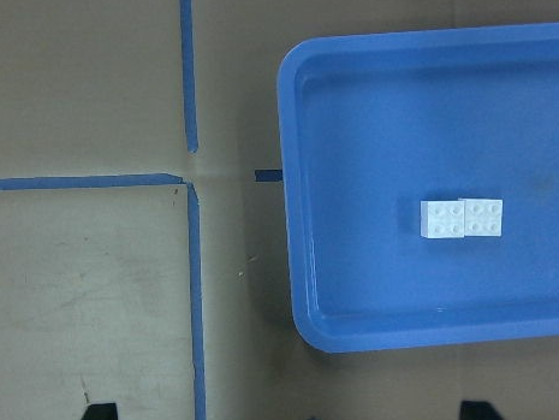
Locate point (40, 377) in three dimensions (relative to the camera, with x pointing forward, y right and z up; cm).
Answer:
(49.5, -21.7, -15.2)

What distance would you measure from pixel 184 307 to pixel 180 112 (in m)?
0.175

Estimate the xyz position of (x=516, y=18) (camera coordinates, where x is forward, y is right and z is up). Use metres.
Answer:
(0.511, 0.212, 0.171)

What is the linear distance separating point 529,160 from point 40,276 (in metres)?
0.453

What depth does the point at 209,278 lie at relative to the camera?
0.502 meters

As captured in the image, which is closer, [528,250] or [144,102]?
[144,102]

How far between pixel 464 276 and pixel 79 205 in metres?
0.354

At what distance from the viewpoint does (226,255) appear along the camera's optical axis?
50.2 centimetres

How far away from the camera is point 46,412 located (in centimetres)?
49.7

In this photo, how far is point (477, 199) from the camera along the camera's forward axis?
0.515m

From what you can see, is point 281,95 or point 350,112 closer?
point 281,95

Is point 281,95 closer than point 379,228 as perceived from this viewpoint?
Yes

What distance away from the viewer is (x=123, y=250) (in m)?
0.495

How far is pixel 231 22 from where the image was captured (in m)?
0.491

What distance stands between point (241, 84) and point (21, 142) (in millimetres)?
202

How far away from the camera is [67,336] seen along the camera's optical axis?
19.48 inches

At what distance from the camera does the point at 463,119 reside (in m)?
0.511

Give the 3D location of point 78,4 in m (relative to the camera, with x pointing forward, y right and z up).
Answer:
(0.480, -0.176, 0.181)

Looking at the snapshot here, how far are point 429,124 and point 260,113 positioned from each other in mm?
152

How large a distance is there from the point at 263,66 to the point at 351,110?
87mm

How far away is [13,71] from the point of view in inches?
18.86
